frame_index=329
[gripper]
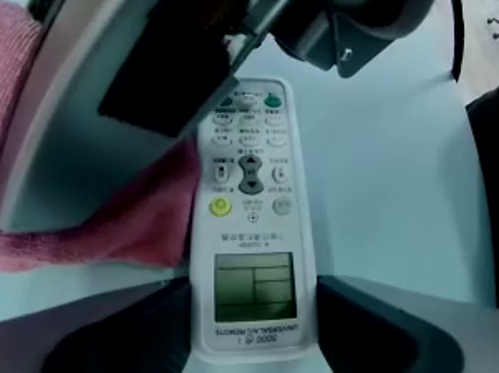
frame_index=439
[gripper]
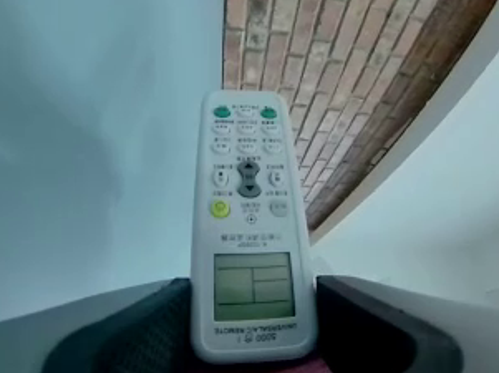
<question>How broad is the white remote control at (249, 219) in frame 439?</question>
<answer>Approx. 4.4 cm</answer>
